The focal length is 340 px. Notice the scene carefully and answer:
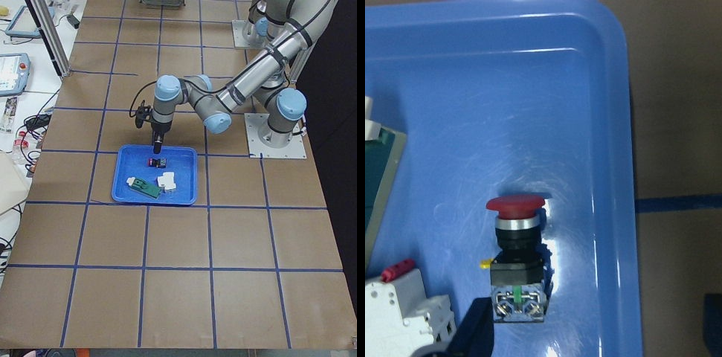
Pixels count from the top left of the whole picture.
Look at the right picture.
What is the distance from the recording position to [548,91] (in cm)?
23.3

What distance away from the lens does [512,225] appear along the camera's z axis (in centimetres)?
21.0

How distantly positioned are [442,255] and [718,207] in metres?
0.189

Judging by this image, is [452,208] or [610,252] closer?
[610,252]

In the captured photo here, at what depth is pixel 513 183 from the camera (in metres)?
0.237

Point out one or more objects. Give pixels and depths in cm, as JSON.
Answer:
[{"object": "white-and-red block", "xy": [388, 313], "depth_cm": 20.9}, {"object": "button", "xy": [516, 253], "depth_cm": 21.1}, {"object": "blue tray", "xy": [622, 149], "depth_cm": 20.4}]

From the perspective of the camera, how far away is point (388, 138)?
0.229 m

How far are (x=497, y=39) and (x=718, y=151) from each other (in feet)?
0.535

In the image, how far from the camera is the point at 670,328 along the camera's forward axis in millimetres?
227

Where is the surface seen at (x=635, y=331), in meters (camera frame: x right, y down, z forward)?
(0.057, 0.095, 0.208)

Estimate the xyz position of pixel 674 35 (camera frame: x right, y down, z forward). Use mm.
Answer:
(88, -97, 225)

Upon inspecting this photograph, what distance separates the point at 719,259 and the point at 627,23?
17.1 cm

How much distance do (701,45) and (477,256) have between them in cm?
20.8

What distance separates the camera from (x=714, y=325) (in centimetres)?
13.0

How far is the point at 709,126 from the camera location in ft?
0.733

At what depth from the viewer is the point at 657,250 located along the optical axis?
0.227 metres

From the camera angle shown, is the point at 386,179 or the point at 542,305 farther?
the point at 386,179
